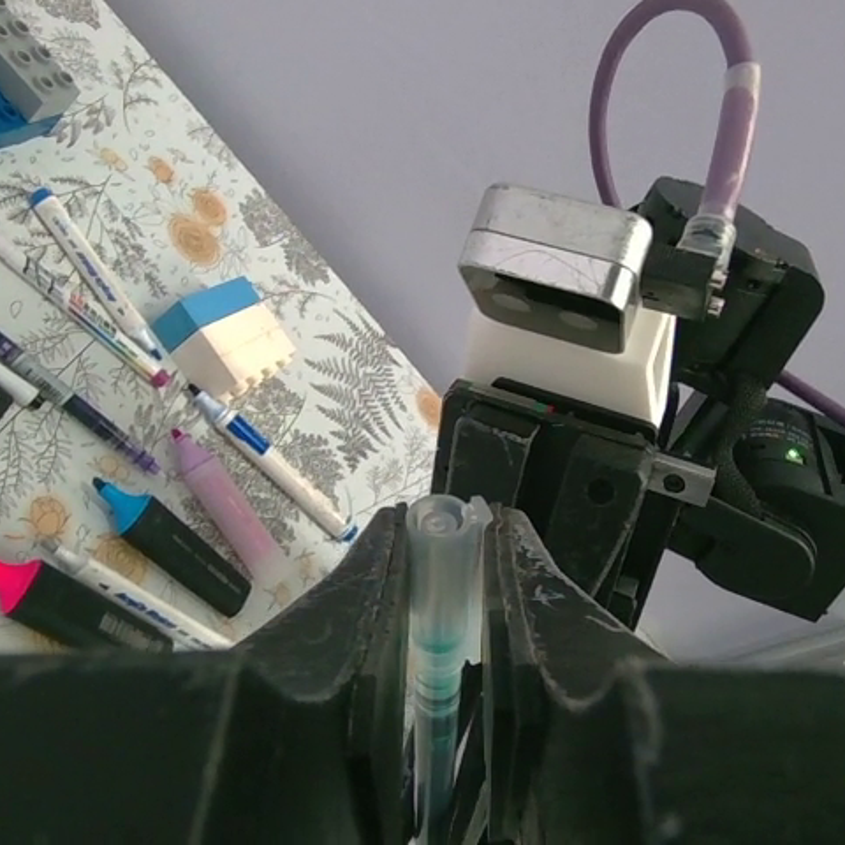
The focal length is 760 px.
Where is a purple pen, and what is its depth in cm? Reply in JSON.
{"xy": [206, 476], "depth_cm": 41.8}
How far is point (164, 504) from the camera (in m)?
0.387
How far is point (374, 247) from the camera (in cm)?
63.8
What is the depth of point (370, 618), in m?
0.088
